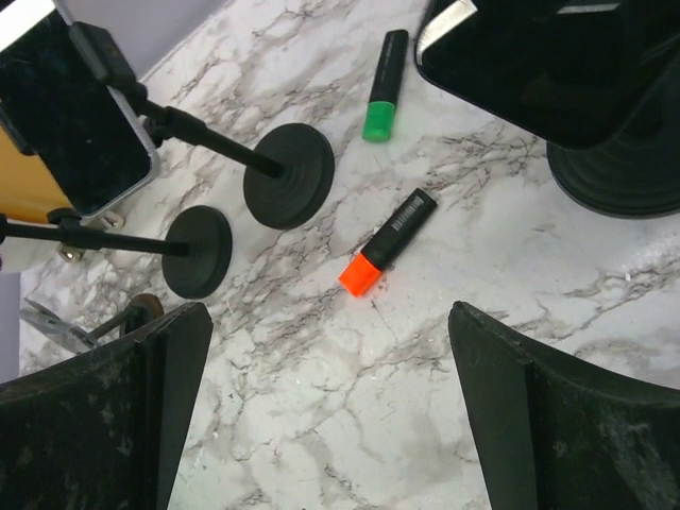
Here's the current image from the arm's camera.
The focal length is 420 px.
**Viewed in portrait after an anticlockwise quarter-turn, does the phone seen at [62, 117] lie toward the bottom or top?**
bottom

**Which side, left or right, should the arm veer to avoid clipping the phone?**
right

